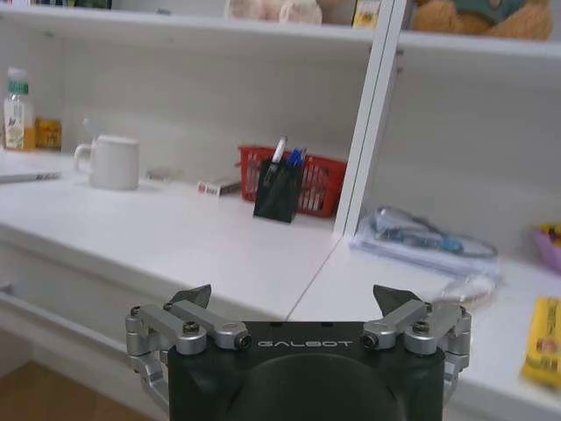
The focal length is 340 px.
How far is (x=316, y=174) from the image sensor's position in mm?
683

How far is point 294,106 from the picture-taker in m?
0.851

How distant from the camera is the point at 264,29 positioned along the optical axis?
1.986 ft

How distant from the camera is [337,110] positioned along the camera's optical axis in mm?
817

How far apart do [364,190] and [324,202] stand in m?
0.115

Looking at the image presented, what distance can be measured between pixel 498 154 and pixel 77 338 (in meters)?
0.819

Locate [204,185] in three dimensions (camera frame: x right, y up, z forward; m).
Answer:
(-0.160, 0.061, 0.765)

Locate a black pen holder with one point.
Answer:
(278, 189)

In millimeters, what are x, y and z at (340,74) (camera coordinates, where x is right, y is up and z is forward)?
(150, 325, 801)

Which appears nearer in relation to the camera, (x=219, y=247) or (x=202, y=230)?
(x=219, y=247)

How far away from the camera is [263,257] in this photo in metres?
0.444

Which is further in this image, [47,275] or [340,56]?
[340,56]

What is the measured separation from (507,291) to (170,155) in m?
0.865

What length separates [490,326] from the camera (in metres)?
0.357

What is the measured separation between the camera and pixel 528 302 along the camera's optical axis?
443 millimetres

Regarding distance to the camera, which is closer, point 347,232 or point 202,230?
point 202,230

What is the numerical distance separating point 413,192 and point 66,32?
99.4cm

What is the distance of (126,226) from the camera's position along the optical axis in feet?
1.549
